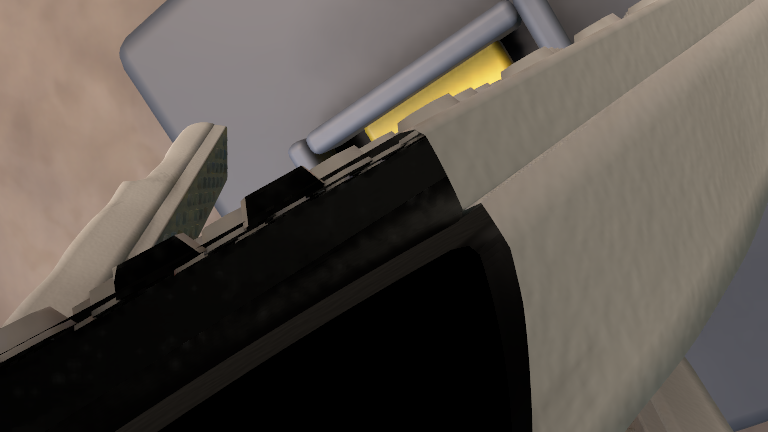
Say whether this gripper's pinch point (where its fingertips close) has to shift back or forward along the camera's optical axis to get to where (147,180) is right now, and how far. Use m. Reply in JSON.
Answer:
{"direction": "back", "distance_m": 0.041}

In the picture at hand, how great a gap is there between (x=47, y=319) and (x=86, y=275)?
89 millimetres

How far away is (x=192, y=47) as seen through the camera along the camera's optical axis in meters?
0.214

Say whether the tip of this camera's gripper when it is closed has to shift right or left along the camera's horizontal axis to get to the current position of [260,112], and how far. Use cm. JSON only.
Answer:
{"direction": "left", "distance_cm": 4.1}

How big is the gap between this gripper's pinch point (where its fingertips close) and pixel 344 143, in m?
0.043

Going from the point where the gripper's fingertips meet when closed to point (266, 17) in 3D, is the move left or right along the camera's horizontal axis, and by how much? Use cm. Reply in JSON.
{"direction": "left", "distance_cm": 3.7}

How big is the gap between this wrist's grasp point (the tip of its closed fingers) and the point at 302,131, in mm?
53

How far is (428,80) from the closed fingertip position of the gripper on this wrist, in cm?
3.2

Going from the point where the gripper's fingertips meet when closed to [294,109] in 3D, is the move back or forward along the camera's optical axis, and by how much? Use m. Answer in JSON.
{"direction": "forward", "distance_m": 0.042}

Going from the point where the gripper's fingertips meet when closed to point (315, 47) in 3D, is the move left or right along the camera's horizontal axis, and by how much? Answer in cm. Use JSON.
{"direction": "left", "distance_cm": 2.0}

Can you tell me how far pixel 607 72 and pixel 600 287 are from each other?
0.012 m

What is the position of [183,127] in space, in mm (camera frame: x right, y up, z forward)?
(-77, 34, 224)

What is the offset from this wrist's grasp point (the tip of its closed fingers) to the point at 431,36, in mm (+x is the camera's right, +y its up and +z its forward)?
(19, 45, 22)

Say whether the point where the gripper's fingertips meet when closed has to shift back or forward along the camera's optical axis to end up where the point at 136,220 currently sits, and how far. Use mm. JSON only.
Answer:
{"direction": "back", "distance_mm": 55}

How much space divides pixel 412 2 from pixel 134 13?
0.134 metres

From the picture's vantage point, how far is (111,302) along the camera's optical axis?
0.021 m

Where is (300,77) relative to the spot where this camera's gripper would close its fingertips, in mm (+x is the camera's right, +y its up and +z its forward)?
(-26, 35, 38)

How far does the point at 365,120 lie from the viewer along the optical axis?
7.15 inches

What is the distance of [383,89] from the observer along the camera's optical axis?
17.7cm

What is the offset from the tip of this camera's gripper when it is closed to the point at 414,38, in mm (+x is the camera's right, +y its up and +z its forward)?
(14, 45, 24)
